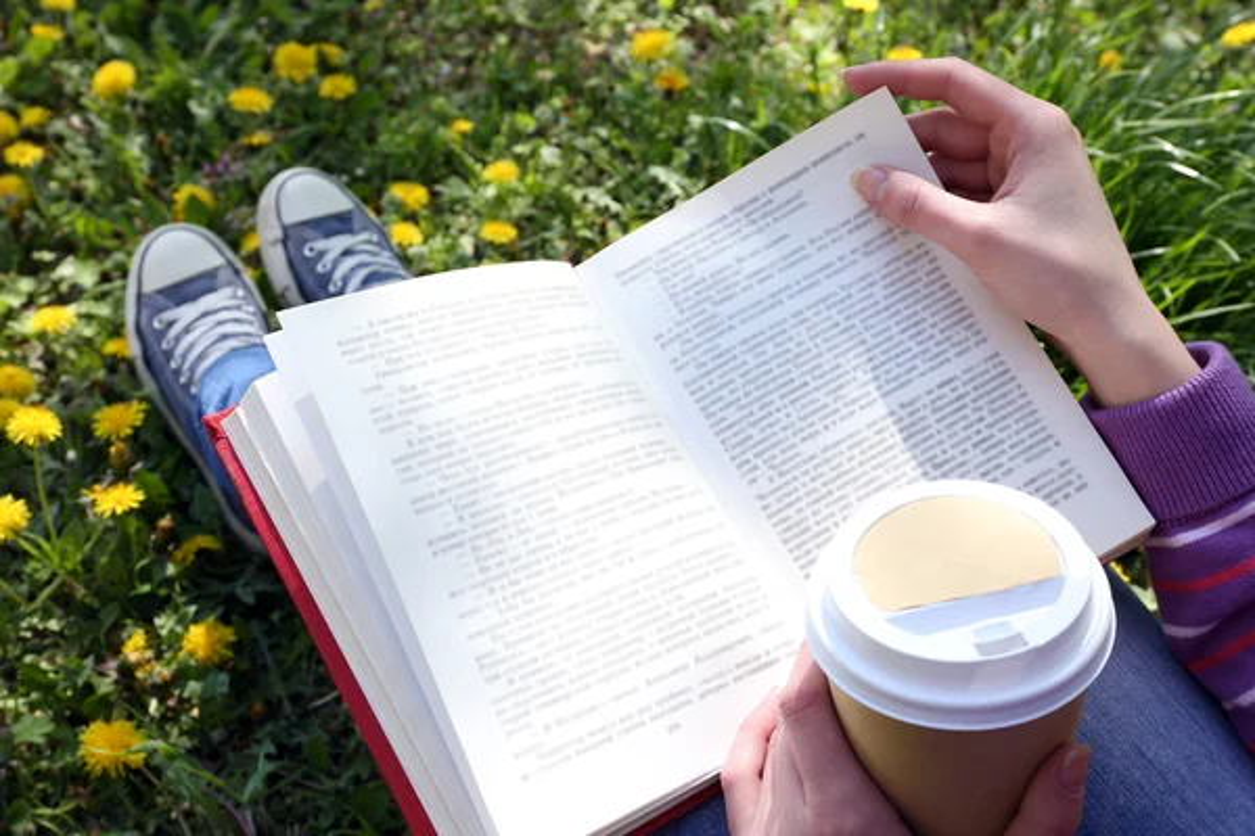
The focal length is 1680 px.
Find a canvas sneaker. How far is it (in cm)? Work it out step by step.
Location: (189, 337)
Opposite edges: (176, 224), (256, 550)
Span in the image = √((256 - 176)² + (550 - 224)²) = 336 px
Physical span ≈ 19.8 cm
Depth = focal length · physical span / span in the image = 1680 · 19.8 / 336 = 99.0 cm
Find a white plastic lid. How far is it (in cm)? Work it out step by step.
Location: (963, 632)
Opposite edges: (806, 625), (1113, 630)
Span in the image = √((1113 - 806)² + (630 - 625)²) = 307 px
Physical span ≈ 10.4 cm
Depth = focal length · physical span / span in the image = 1680 · 10.4 / 307 = 56.9 cm
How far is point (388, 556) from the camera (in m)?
0.71
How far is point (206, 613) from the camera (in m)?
0.91
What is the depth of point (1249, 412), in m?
0.74
